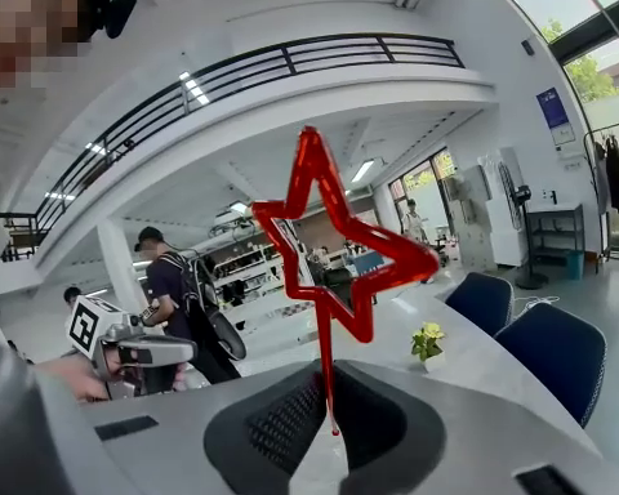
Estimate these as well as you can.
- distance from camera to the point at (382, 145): 3.90 m
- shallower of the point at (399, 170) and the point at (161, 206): The point at (161, 206)
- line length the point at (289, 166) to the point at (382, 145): 2.10 m
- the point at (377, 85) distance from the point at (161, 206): 3.87 m
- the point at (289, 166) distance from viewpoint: 3.72 m
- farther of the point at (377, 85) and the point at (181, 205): The point at (181, 205)
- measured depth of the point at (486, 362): 0.40 m
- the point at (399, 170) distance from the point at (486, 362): 5.84 m
